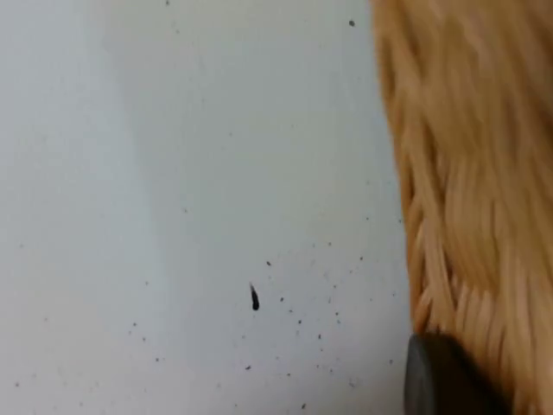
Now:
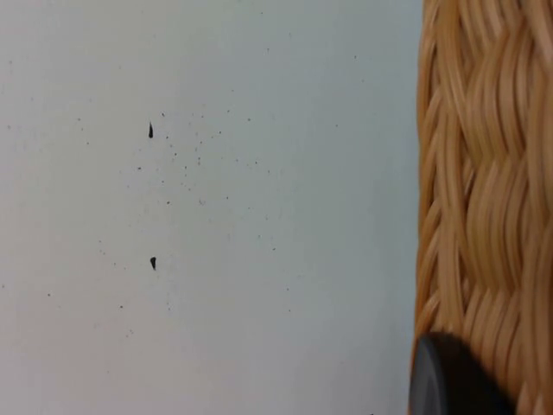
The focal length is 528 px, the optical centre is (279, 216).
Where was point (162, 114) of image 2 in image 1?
[267, 261]
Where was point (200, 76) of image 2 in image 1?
[316, 175]
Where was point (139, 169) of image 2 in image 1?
[248, 367]
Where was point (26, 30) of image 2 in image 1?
[3, 192]
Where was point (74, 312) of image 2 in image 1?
out of view
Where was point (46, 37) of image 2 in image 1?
[42, 193]
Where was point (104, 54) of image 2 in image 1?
[151, 190]
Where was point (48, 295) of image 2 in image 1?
out of view
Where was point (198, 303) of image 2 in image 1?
out of view
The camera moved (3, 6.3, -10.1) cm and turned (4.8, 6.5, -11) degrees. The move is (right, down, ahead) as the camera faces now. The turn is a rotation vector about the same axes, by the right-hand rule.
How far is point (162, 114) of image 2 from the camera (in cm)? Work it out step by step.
In image 1: (267, 261)
Lens distortion: small
Without the rotation = (267, 261) rotated by (-4.8, -6.5, 11) degrees = (194, 297)
Shift in y = 297 - 114 = 183 px
Pixels from centre = 297 - 216 = 81 px
Depth = (focal length * move down - pixels from centre * move ahead) / shift = (528 * 6.3 - 81 * (-10.1)) / 183 = (3326.4 - (-818.1)) / 183 = 4144.5 / 183 = 22.6 cm
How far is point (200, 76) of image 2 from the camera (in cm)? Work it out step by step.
In image 1: (316, 175)
Lens distortion: small
Without the rotation = (316, 175) rotated by (-4.8, -6.5, 11) degrees = (259, 221)
Shift in y = 221 - 76 = 145 px
Pixels from centre = 221 - 216 = 5 px
Depth = (focal length * move down - pixels from centre * move ahead) / shift = (528 * 6.3 - 5 * (-10.1)) / 145 = (3326.4 - (-50.5)) / 145 = 3376.9 / 145 = 23.3 cm
